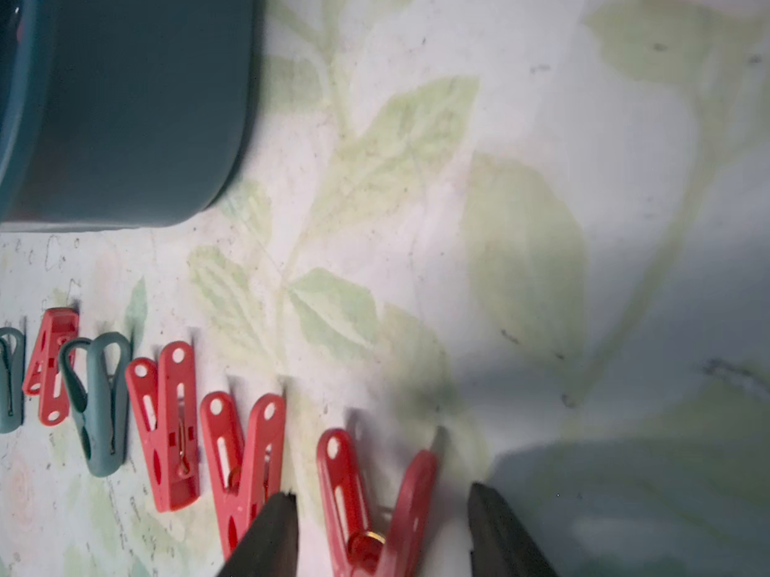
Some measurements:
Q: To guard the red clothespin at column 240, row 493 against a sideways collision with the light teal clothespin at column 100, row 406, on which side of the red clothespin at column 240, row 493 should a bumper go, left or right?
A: left
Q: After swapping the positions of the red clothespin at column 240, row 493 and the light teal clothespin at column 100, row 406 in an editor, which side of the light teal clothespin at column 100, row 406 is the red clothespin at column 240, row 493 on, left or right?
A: left
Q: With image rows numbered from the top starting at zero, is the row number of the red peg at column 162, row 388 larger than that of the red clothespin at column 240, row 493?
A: no
